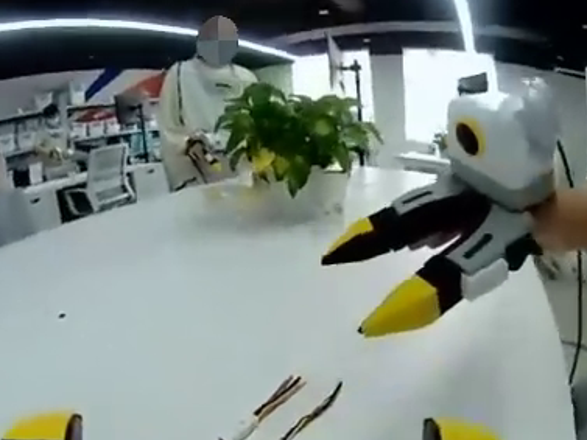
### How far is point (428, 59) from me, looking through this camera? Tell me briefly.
Approximately 4.57 m.

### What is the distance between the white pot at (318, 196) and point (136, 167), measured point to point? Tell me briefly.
Best guess: 2.84 m.

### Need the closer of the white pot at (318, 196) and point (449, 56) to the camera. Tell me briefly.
The white pot at (318, 196), I think.

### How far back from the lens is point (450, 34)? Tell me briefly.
The camera is 4.25 m from point (450, 34).

